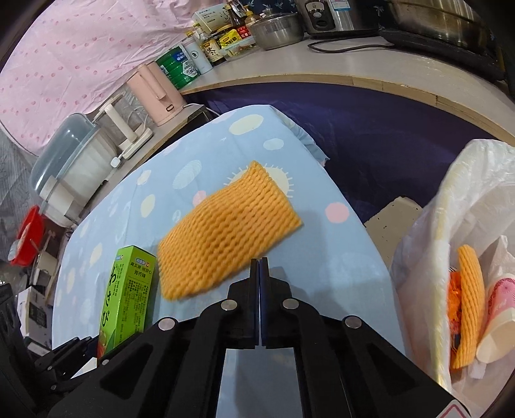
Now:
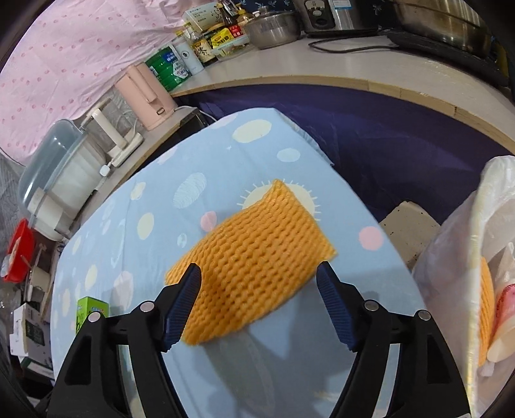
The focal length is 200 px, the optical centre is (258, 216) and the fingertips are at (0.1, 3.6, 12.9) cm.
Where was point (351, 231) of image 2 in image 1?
[319, 207]
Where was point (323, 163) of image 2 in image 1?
[303, 151]
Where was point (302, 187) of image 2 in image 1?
[280, 170]
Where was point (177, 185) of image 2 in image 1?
[177, 170]
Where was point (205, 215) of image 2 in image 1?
[197, 194]
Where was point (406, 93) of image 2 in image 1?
[387, 85]
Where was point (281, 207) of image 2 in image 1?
[257, 184]
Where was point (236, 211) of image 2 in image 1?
[220, 188]
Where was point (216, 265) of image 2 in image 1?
[198, 230]
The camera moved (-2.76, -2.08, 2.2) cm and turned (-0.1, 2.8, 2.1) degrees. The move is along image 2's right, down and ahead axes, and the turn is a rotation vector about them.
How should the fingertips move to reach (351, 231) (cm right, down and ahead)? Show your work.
Match in image 1: (319, 207)
Lens distortion: too large to triangulate
Depth ≈ 13.6 cm
Right of the camera ≈ 6.8 cm
Down from the camera ≈ 1.1 cm
From the fingertips = (right, down, depth) - fingertips = (6.8, 1.1, 13.6) - (0.1, 3.6, 12.9) = (6.7, -2.5, 0.7) cm
Is that point where the fingertips would close? no
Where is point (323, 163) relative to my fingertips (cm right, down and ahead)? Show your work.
Match in image 1: (303, 151)
Lens distortion: small
Without the rotation = (303, 151) rotated by (0.1, -2.8, -2.1) degrees = (290, 150)
Shift in x = 290 - 323 = -33 px
Pixels from centre = 290 - 258 = 32 px
Depth = (focal length × move right - pixels from centre × move ahead) / shift = (200 × (-2.76) - 32 × 2.2) / (-33) = (-552 - 70.4) / (-33) = -622.4 / (-33) = 18.9 cm
Right of the camera ≈ 6.4 cm
Down from the camera ≈ -5.2 cm
From the fingertips = (right, down, depth) - fingertips = (6.4, -5.2, 18.9) - (0.1, 3.6, 12.9) = (6.3, -8.8, 6.0) cm
Is that point where the fingertips would close? no
